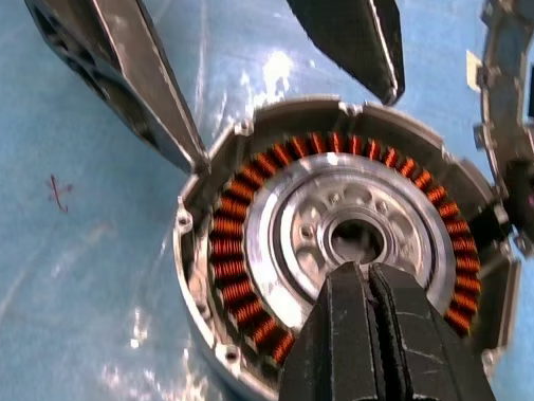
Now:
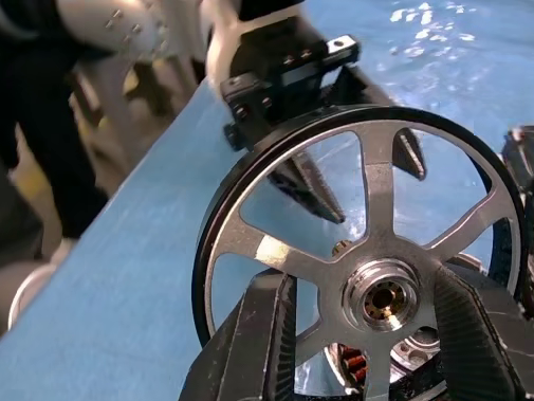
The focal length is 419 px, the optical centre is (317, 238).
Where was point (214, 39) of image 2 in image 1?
out of view
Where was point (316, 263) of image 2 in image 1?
moved
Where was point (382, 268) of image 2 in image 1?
moved
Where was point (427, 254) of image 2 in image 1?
moved
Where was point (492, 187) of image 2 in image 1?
moved
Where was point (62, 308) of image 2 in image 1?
out of view
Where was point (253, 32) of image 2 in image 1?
out of view
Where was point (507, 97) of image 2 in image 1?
out of view
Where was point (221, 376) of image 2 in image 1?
on the gripper
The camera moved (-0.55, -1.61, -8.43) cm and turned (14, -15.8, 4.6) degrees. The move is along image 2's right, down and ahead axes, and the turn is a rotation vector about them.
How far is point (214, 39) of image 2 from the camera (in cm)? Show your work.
Match in image 1: out of view, so can't triangulate
Estimated depth ≈ 19.6 cm
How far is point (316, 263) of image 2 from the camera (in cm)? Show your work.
Match in image 1: it moved, so can't triangulate
Estimated depth ≈ 9.5 cm
